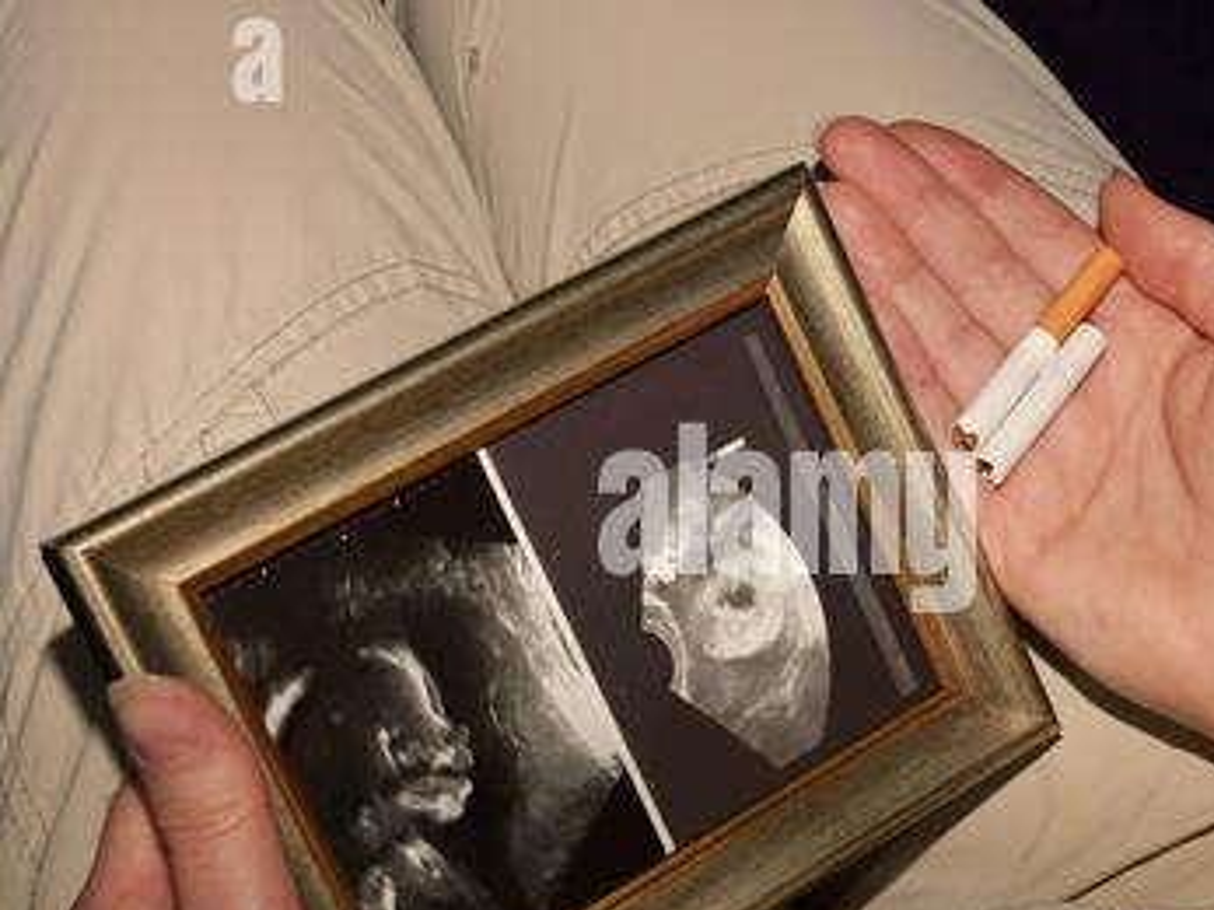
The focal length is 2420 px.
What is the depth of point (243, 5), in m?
0.552
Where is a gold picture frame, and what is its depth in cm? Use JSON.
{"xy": [502, 400], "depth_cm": 48.7}
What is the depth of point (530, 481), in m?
0.491
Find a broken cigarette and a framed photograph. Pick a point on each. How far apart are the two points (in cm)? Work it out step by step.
Broken cigarette: pixel (1037, 348), depth ≈ 53.7 cm
Framed photograph: pixel (586, 624), depth ≈ 49.4 cm
Gap in the image plane ≈ 11.4 cm
Depth gap = 53.7 − 49.4 = 4.3 cm
Total distance = √(gap in the image plane² + depth gap²) = √(11.4² + 4.3²) = 12.2 cm
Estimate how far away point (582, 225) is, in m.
0.566
